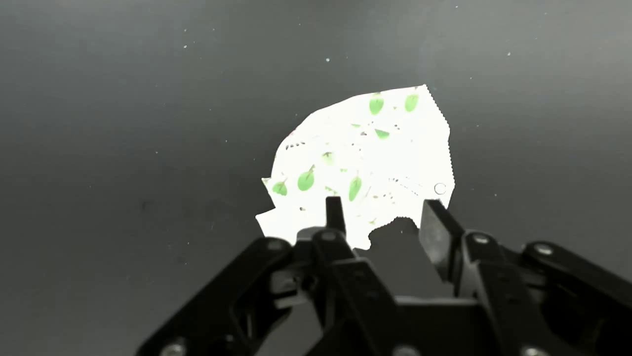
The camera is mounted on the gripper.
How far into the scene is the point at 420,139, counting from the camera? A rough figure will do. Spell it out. Thirty-one centimetres.
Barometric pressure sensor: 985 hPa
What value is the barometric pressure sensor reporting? 985 hPa
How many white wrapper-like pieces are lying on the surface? There is one white wrapper-like piece.
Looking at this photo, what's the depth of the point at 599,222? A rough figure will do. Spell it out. Thirty-one centimetres.
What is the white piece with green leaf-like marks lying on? A dark grey surface
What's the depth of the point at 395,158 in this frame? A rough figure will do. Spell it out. Thirty-one centimetres.
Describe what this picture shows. A black robotic gripper reaches over a torn-looking white piece of wrapper or paper with green leaf-like marks on a dark surface.
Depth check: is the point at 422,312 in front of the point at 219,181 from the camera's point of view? Yes.
